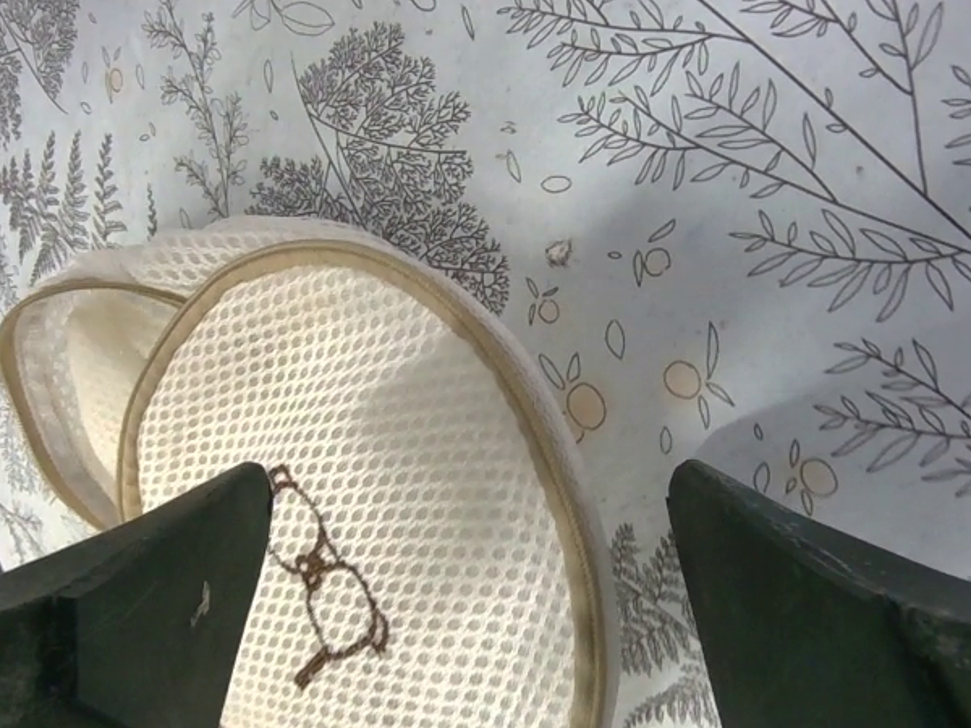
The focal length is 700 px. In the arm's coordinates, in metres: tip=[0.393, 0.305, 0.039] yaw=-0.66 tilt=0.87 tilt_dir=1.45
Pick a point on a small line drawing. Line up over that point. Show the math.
Small line drawing: pixel (583, 402)
Where the gripper would land: (469, 475)
Gap right in the picture: about 0.011 m
Gap up in the picture: about 0.011 m
Picture right, in the arm's axes = (cos(yaw), sin(yaw)) = (cos(-0.66), sin(-0.66)) = (0.790, -0.613)
Picture up, in the arm's axes = (-sin(yaw), cos(yaw)) = (0.613, 0.790)
Move = gap right * picture right + gap up * picture up = 0.011 * (0.790, -0.613) + 0.011 * (0.613, 0.790) = (0.015, 0.002) m
New position = tip + move = (0.393, 0.305) + (0.015, 0.002) = (0.408, 0.307) m
Distance to move = sqrt(0.015^2 + 0.002^2) = 0.015 m
Lined up before the move (within 0.02 m)? 0.015 < 0.02, so yes
